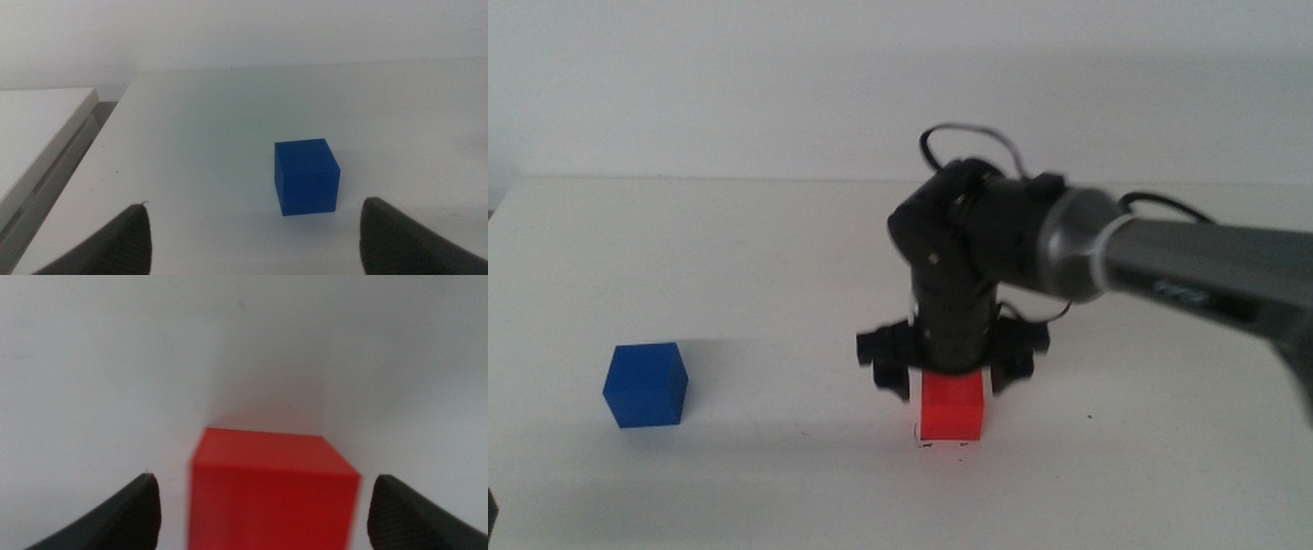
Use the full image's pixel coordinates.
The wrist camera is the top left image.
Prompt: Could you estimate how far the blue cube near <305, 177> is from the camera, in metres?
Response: 0.291

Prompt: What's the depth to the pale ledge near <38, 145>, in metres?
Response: 0.433

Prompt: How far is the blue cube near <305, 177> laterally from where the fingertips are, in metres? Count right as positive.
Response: 0.049

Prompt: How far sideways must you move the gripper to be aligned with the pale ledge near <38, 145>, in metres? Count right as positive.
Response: -0.259

